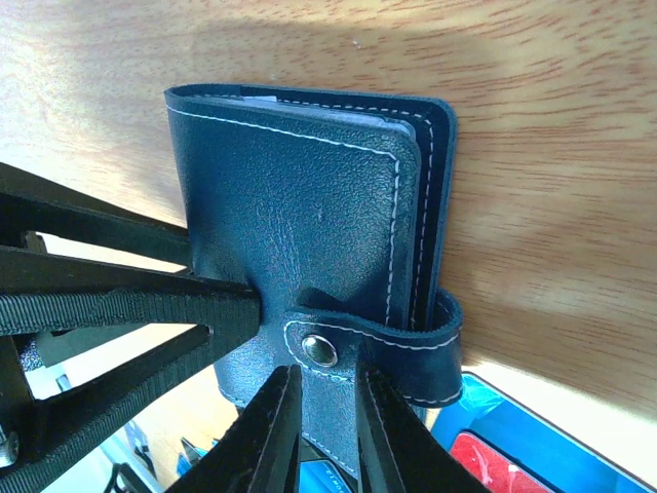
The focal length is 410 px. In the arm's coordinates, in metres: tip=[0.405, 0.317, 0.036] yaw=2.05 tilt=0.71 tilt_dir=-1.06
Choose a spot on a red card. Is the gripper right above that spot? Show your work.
Red card: at (487, 464)
Where the gripper would land: (338, 378)
Offset right in the picture ≈ 0.033 m
Offset up in the picture ≈ -0.021 m
Picture right, in the arm's axes = (cos(yaw), sin(yaw)) = (cos(2.05), sin(2.05)) = (-0.461, 0.887)
Picture up, in the arm's axes = (-sin(yaw), cos(yaw)) = (-0.887, -0.461)
Move = offset right × picture right + offset up × picture up = 0.033 × (-0.461, 0.887) + (-0.021) × (-0.887, -0.461) = (0.003, 0.039) m
New position = tip + move = (0.405, 0.317) + (0.003, 0.039) = (0.408, 0.356) m
Length of the move = √(0.003² + 0.039²) = 0.039 m
Lined up (within 0.02 m)? 0.039 ≥ 0.02, so no
